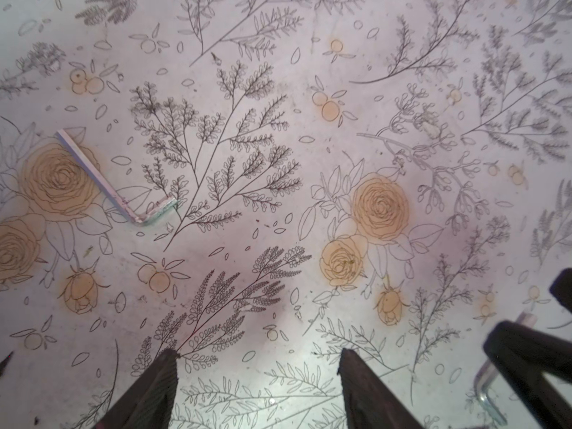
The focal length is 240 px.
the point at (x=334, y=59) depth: 0.164 m
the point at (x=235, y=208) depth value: 0.136 m
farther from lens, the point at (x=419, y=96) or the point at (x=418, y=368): the point at (x=419, y=96)
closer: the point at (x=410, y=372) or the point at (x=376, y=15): the point at (x=410, y=372)
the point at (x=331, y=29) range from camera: 0.166 m
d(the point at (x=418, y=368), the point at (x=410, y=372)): 0.006 m
